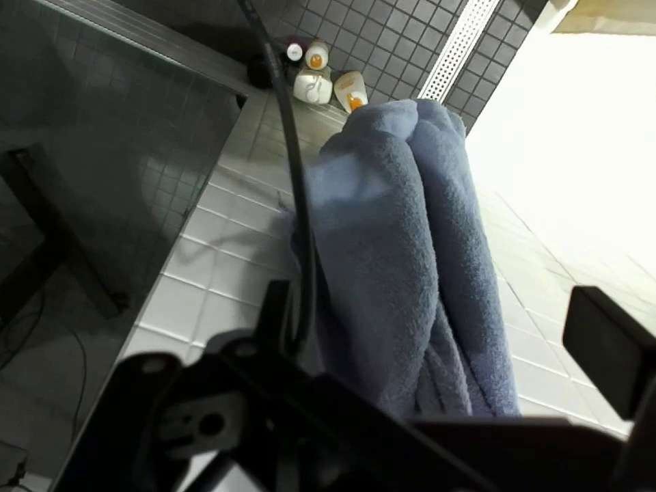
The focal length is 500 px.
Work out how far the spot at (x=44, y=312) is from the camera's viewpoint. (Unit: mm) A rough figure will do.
1630 millimeters

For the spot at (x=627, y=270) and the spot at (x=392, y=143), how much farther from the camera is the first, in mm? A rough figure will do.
759 millimeters

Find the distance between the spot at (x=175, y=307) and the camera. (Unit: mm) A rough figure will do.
412 millimeters

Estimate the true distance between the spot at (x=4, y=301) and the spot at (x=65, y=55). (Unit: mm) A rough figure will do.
633 millimeters

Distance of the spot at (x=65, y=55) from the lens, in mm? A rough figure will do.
1297 millimeters

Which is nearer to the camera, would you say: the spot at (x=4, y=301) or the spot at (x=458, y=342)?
the spot at (x=458, y=342)

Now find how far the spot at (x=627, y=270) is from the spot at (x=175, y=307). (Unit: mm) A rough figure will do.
1309 millimeters

